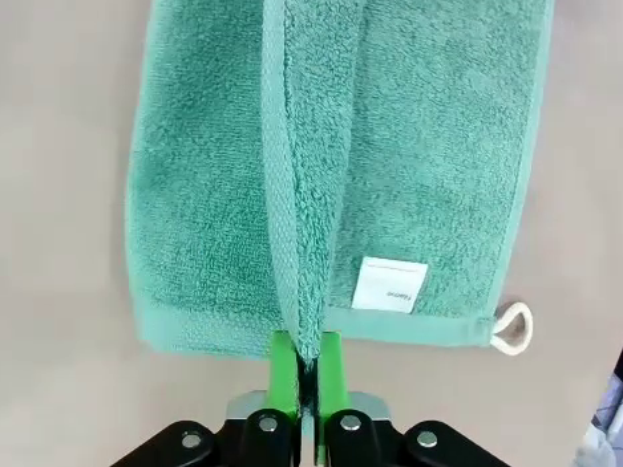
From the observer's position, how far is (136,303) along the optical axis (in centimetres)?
21.7

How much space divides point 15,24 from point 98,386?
190mm

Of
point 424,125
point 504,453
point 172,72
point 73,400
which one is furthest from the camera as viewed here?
point 504,453

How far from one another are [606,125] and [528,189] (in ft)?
0.22

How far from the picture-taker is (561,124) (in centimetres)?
22.8

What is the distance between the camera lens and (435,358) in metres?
0.26

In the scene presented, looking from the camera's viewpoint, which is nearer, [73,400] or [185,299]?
[185,299]

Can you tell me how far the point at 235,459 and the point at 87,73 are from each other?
0.17 metres

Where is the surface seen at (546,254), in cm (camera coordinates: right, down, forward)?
(13.2, 1.1, 24.8)

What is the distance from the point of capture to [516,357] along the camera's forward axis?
0.27m

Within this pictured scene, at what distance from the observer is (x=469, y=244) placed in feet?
0.77

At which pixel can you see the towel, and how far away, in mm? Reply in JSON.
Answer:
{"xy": [328, 126], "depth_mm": 145}

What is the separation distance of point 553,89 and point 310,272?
0.17 metres

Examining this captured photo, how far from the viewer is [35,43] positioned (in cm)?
18.3

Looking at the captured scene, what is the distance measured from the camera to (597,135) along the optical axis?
23.4 centimetres

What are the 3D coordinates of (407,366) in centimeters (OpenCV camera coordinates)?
(5.3, 7.3, 25.5)

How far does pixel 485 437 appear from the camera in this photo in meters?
0.28

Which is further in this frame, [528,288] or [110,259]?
[528,288]
